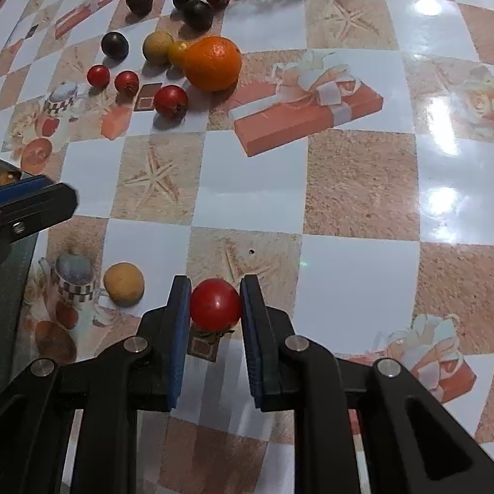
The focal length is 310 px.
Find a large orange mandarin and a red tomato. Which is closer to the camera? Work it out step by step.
Large orange mandarin: pixel (211, 64), depth ≈ 17.6 cm
Red tomato: pixel (214, 299), depth ≈ 11.8 cm
Comparison: 11.8 < 17.6
Answer: red tomato
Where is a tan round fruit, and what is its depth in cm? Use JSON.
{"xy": [122, 278], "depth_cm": 17.5}
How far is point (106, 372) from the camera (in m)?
0.07
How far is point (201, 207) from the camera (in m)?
0.19
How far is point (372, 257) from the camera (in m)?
0.15
